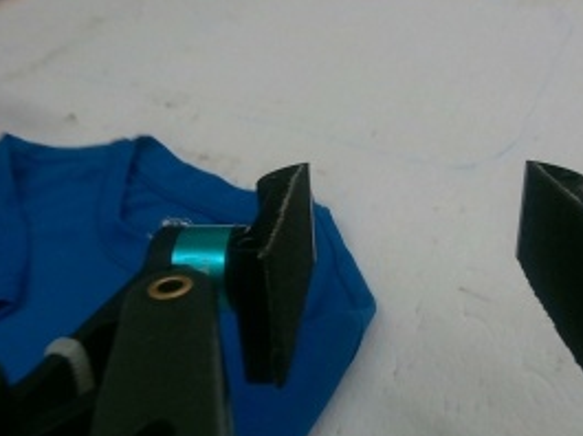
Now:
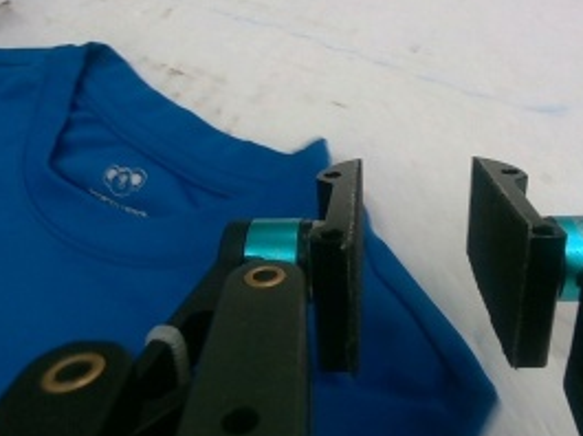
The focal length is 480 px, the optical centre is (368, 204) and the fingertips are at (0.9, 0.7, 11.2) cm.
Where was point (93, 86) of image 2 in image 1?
[143, 166]
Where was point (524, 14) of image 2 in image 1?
[448, 107]
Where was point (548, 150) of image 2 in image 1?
[464, 193]
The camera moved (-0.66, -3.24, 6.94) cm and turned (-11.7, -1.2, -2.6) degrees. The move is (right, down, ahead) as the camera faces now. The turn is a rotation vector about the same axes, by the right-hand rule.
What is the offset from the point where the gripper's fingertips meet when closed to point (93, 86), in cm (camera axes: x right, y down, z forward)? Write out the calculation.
Match in image 1: (143, 166)
Lens distortion: small
Corrected for the turn = (143, 166) rotated by (11.7, 1.2, 2.6) degrees = (151, 55)
Parallax in x = 151 − 93 = 58 px
Pixels from centre = 151 − 368 = -217 px
Depth = (focal length × move right − pixels from centre × move ahead) / parallax = (480 × (-0.66) − (-217) × 6.94) / 58 = (-316.8 − (-1505.98)) / 58 = 1189.18 / 58 = 20.5 cm
Right of the camera ≈ -11.9 cm
Down from the camera ≈ -5.0 cm
Offset = (right, down, depth) − fingertips = (-11.9, -5.0, 20.5) − (0.9, 0.7, 11.2) = (-12.8, -5.7, 9.3) cm
Is that point where the fingertips would close? no
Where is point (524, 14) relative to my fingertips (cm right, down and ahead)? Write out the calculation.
Match in image 1: (448, 107)
Lens distortion: small
Corrected for the turn = (448, 107) rotated by (11.7, 1.2, 2.6) degrees = (471, 3)
Parallax in x = 471 − 524 = -53 px
Pixels from centre = 471 − 368 = 103 px
Depth = (focal length × move right − pixels from centre × move ahead) / parallax = (480 × (-0.66) − 103 × 6.94) / (-53) = (-316.8 − 714.82) / (-53) = -1031.62 / (-53) = 19.5 cm
Right of the camera = (x − centre x) × depth / focal length = (524 − 368) × 19.5 / 480 = 6.3 cm
Down from the camera = (y − centre y) × depth / focal length = (14 − 204) × 19.5 / 480 = -7.7 cm
Offset = (right, down, depth) − fingertips = (6.3, -7.7, 19.5) − (0.9, 0.7, 11.2) = (5.4, -8.4, 8.3) cm
Is that point where the fingertips would close? no
